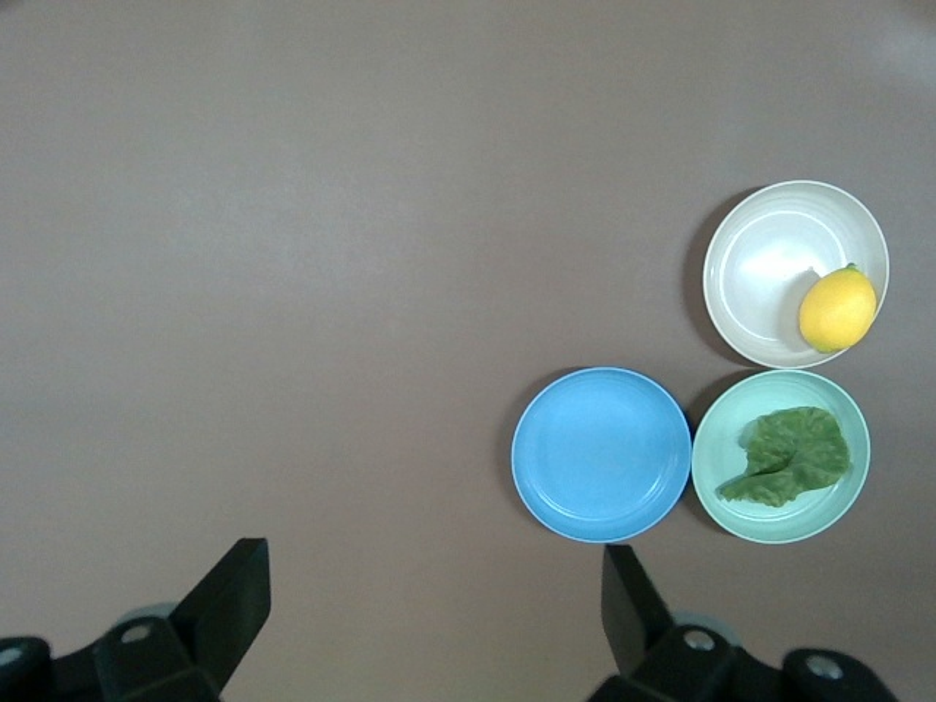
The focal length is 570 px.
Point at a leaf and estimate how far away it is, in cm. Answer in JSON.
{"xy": [797, 449], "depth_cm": 63.1}
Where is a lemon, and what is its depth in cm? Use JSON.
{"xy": [837, 310], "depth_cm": 56.4}
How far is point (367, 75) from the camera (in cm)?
59.3
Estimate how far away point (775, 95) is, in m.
0.597
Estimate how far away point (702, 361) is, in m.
0.629
